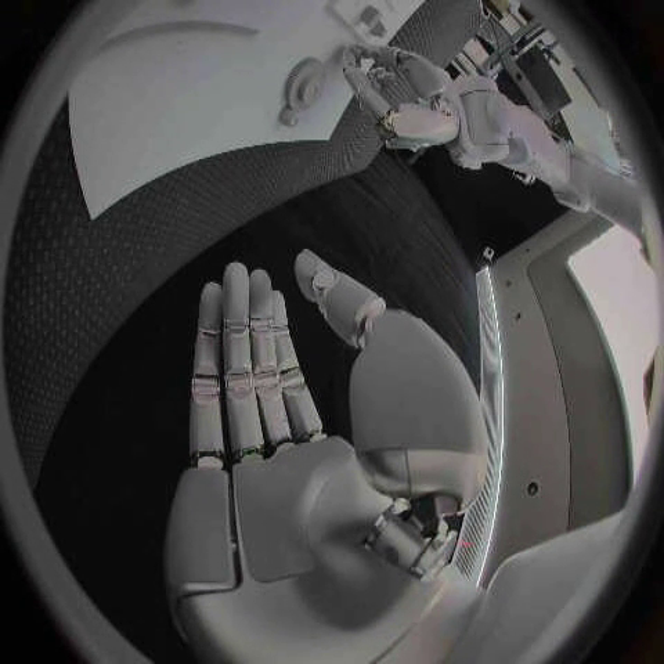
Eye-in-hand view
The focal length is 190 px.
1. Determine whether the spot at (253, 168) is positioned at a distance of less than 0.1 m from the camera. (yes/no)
No.
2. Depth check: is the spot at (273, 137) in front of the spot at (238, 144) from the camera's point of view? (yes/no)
No.
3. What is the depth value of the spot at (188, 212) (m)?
~0.174 m.
